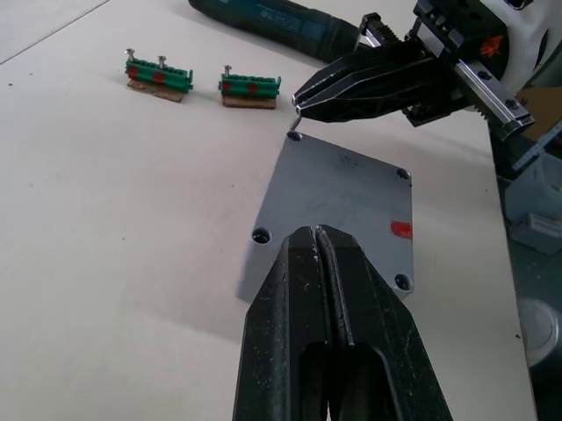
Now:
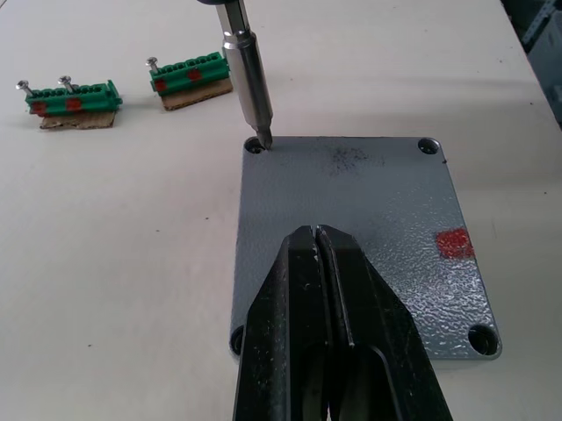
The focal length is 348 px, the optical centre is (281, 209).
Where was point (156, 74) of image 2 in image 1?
[226, 77]
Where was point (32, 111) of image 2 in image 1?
[126, 71]
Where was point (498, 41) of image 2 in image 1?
[476, 142]
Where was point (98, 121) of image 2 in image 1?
[171, 95]
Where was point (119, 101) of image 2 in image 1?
[191, 87]
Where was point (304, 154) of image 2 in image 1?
[322, 151]
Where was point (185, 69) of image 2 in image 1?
[247, 82]
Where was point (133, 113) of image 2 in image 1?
[197, 99]
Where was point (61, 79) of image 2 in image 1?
[159, 57]
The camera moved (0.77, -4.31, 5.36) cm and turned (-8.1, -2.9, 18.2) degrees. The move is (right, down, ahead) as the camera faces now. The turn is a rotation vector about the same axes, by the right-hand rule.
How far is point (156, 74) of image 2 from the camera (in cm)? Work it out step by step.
In image 1: (226, 77)
Lens distortion: small
With the camera's turn undone = (226, 77) rotated by (8.1, 2.9, -18.2) degrees = (192, 43)
Parallax in x = 192 - 156 = 36 px
Pixels from centre = 192 - 281 = -89 px
Depth = (focal length · move right - pixels from centre · move ahead) / parallax = (348 · 0.77 - (-89) · 5.36) / 36 = (267.96 - (-477.04)) / 36 = 745 / 36 = 20.7 cm
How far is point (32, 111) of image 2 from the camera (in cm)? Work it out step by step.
In image 1: (126, 71)
Lens distortion: small
With the camera's turn undone = (126, 71) rotated by (8.1, 2.9, -18.2) degrees = (94, 72)
Parallax in x = 94 - 32 = 62 px
Pixels from centre = 94 - 281 = -187 px
Depth = (focal length · move right - pixels from centre · move ahead) / parallax = (348 · 0.77 - (-187) · 5.36) / 62 = (267.96 - (-1002.32)) / 62 = 1270.28 / 62 = 20.5 cm
